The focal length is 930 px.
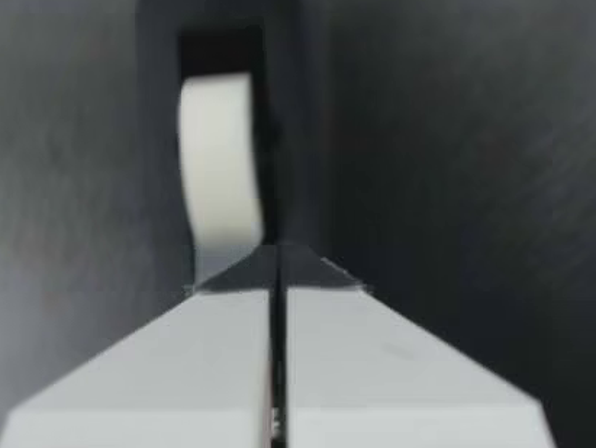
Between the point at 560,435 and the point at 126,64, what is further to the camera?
the point at 126,64

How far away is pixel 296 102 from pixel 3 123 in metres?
0.126

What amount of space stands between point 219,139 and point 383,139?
0.278 ft

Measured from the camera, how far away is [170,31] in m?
0.286

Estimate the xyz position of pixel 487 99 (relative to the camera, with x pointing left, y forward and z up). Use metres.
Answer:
(-0.068, 0.335, 0.044)

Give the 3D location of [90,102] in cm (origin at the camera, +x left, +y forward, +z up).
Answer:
(7.7, 34.6, 4.5)

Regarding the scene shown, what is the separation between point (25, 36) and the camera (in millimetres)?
356

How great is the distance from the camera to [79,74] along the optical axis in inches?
13.77

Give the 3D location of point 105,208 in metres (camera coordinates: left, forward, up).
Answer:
(0.069, 0.332, 0.006)

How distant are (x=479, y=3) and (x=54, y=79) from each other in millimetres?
161

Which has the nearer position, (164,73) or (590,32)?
(164,73)

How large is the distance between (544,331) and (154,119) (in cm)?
14.4

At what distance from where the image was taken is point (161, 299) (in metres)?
0.315

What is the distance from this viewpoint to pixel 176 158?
10.98 inches

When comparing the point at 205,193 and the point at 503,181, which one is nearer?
the point at 205,193

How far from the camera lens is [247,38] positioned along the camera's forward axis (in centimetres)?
28.3

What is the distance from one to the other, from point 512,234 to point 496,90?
0.178ft

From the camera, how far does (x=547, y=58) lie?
0.338 m

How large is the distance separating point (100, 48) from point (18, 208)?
0.069 meters

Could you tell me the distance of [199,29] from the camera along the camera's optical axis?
28.3 cm

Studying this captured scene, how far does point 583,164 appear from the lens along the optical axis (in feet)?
1.061
